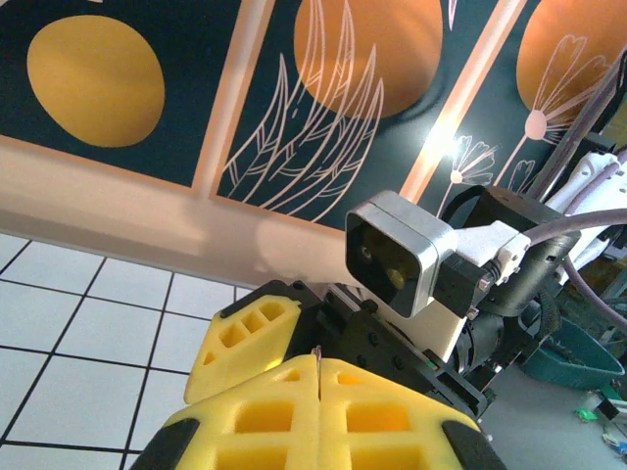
farthest of the spot at (x=182, y=88) and the spot at (x=411, y=217)	the spot at (x=182, y=88)
farthest of the spot at (x=292, y=140) and the spot at (x=343, y=322)	the spot at (x=292, y=140)
farthest of the spot at (x=160, y=197) and the spot at (x=349, y=300)	the spot at (x=160, y=197)
lens-to-spot at (x=18, y=123) distance	553 mm
